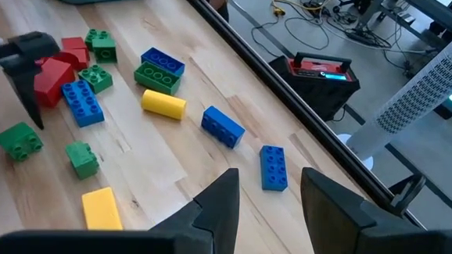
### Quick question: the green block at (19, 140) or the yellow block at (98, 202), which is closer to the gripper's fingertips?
The yellow block

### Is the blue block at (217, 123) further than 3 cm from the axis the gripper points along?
Yep

